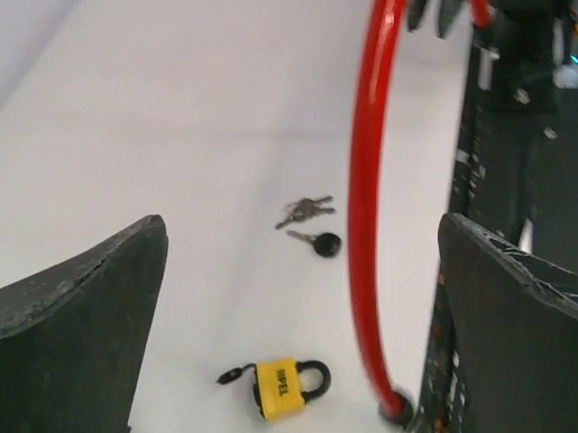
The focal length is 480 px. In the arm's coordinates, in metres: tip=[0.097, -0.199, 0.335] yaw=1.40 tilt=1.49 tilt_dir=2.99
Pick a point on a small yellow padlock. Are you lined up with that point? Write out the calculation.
Small yellow padlock: at (282, 399)
Going straight down, the gripper lands at: (349, 310)
Error right in the picture ≈ -0.093 m
Error up in the picture ≈ -0.002 m
Picture right, in the arm's axes = (cos(yaw), sin(yaw)) = (cos(1.40), sin(1.40)) = (0.170, 0.985)
Picture up, in the arm's axes = (-sin(yaw), cos(yaw)) = (-0.985, 0.170)
Move = error right · picture right + error up · picture up = -0.093 · (0.170, 0.985) + (-0.002) · (-0.985, 0.170) = (-0.014, -0.092) m
New position = tip + move = (0.097, -0.199) + (-0.014, -0.092) = (0.083, -0.291) m
Distance to move = √((-0.014)² + (-0.092)²) = 0.093 m
Lined up (within 0.02 m)? 0.093 ≥ 0.02, so no
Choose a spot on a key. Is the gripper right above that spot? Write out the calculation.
Key: at (326, 242)
Going straight down, the gripper lands at: (349, 310)
Error right in the picture ≈ -0.055 m
Error up in the picture ≈ 0.150 m
Picture right, in the arm's axes = (cos(yaw), sin(yaw)) = (cos(1.40), sin(1.40)) = (0.170, 0.985)
Picture up, in the arm's axes = (-sin(yaw), cos(yaw)) = (-0.985, 0.170)
Move = error right · picture right + error up · picture up = -0.055 · (0.170, 0.985) + 0.150 · (-0.985, 0.170) = (-0.157, -0.029) m
New position = tip + move = (0.097, -0.199) + (-0.157, -0.029) = (-0.060, -0.228) m
Distance to move = √((-0.157)² + (-0.029)²) = 0.160 m
Lined up (within 0.02 m)? 0.160 ≥ 0.02, so no
